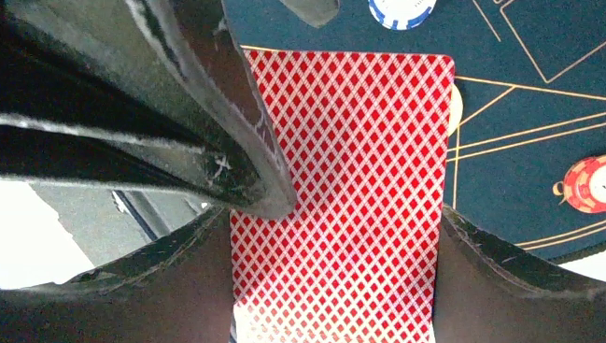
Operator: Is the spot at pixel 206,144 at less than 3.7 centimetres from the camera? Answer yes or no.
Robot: no
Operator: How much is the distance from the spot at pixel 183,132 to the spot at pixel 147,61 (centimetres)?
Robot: around 1.9 centimetres
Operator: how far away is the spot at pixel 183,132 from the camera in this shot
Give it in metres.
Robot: around 0.080 metres
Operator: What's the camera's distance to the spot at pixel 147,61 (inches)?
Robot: around 2.5 inches
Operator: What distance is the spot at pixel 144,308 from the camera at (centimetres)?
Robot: around 7.1 centimetres
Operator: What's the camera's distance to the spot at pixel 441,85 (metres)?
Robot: around 0.102 metres
